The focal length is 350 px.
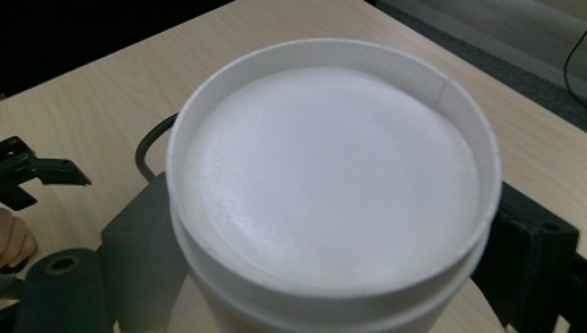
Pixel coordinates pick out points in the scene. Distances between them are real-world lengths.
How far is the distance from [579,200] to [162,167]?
415 millimetres

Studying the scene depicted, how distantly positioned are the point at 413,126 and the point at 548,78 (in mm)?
1611

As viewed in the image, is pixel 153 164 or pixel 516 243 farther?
pixel 153 164

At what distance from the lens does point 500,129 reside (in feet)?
1.244

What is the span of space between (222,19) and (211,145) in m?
0.492

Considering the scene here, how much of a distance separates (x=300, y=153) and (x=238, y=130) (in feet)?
0.050

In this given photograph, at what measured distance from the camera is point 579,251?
299mm

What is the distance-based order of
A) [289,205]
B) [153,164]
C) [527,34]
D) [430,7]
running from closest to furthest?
[289,205] < [153,164] < [527,34] < [430,7]

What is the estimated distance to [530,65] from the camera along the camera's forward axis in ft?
4.415

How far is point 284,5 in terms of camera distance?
20.69 inches

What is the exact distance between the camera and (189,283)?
0.966 feet

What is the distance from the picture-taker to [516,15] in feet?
4.184

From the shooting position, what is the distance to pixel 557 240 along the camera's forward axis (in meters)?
0.067

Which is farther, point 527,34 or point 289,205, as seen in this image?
point 527,34

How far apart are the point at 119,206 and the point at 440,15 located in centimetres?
158.2

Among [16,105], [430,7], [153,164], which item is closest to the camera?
[153,164]

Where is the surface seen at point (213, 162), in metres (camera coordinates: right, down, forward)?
(-0.017, -0.001, 0.073)

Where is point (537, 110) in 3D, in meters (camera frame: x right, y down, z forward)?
(0.279, -0.065, 0.394)

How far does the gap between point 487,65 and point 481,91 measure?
46.28 inches

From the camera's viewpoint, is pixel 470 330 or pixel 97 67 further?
pixel 97 67

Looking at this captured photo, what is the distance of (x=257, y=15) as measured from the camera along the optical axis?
1.685 ft

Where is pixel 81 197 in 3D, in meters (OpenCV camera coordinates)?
(-0.216, 0.031, 0.346)

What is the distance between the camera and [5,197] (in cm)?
26.7
